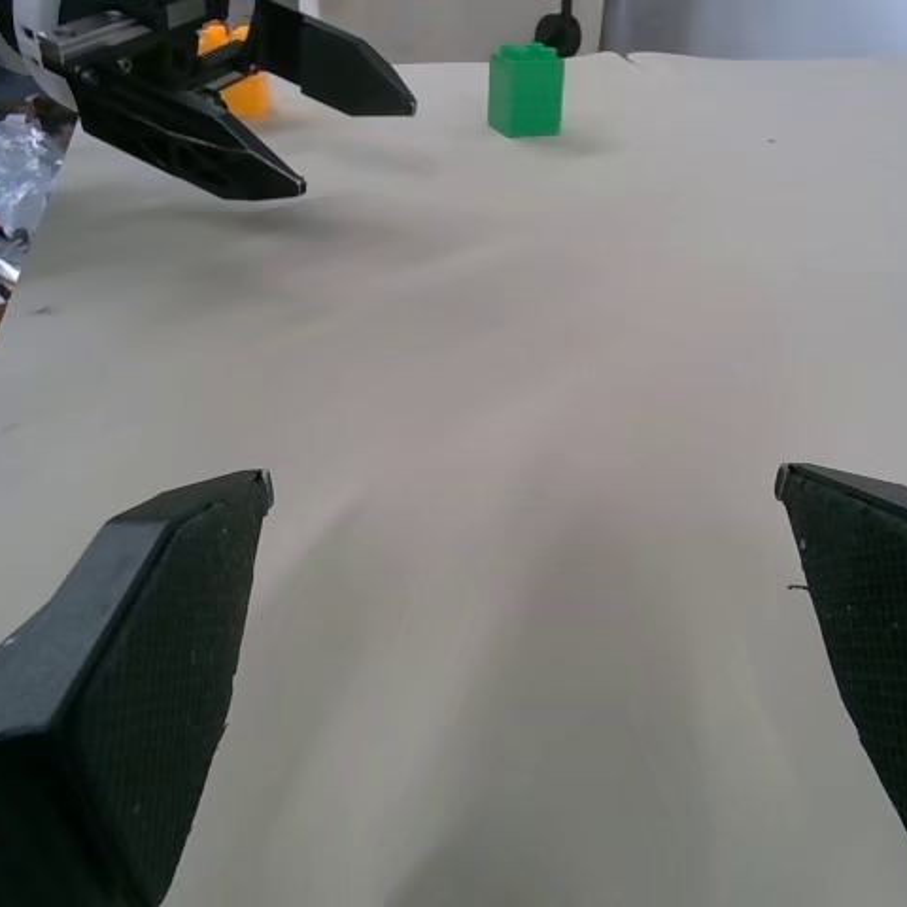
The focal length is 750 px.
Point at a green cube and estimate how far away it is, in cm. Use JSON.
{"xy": [524, 74], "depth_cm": 38.3}
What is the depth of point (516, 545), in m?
0.148
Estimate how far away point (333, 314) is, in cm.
22.2
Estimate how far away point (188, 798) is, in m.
0.074
